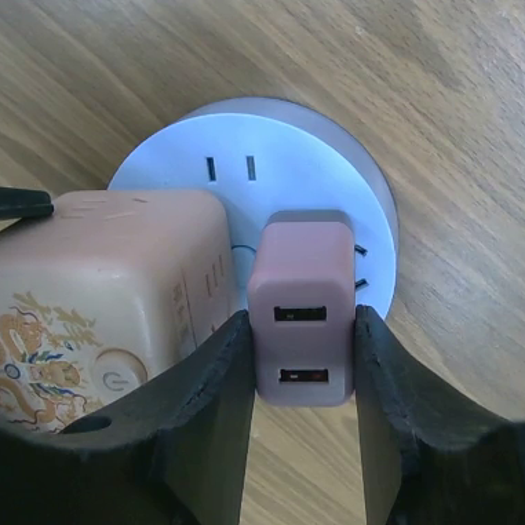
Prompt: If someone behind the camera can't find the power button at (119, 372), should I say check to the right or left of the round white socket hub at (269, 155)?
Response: left

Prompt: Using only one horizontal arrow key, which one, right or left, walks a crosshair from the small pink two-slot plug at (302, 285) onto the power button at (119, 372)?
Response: left

